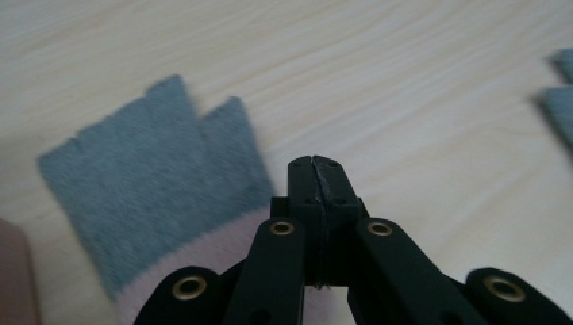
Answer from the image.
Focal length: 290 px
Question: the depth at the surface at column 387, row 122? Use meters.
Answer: It's 0.177 m away.

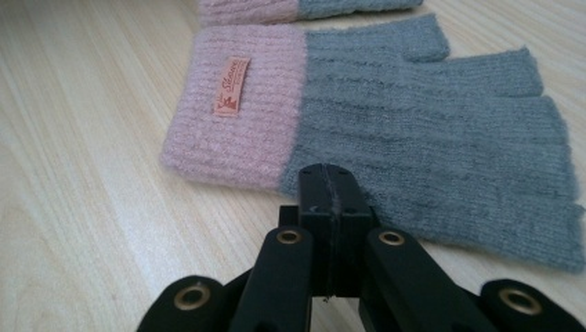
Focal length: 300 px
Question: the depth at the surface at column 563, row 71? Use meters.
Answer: It's 0.133 m away.

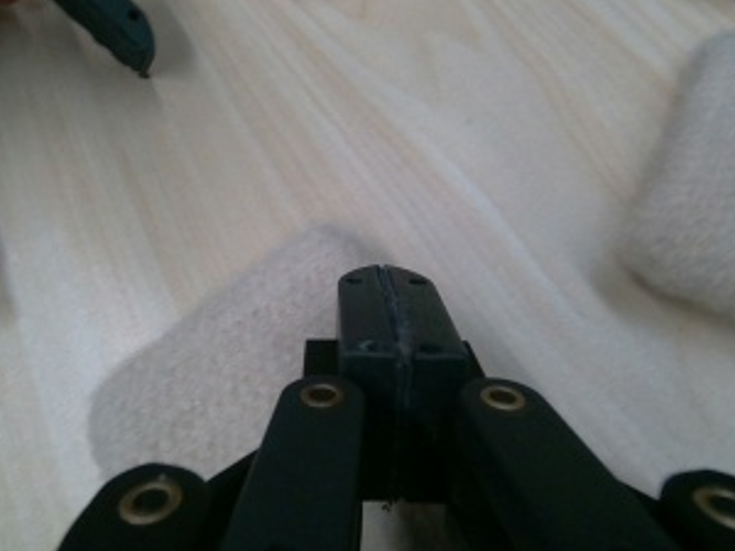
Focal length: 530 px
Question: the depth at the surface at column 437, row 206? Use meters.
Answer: It's 0.140 m away.

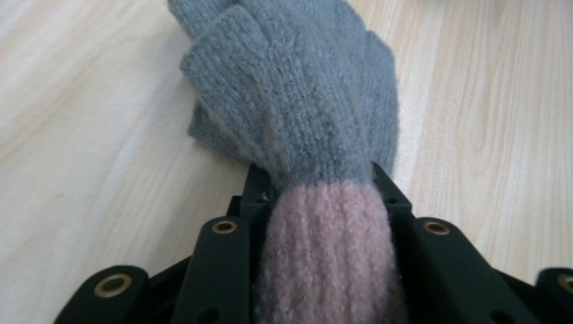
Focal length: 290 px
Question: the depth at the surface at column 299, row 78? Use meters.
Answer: It's 0.086 m away.

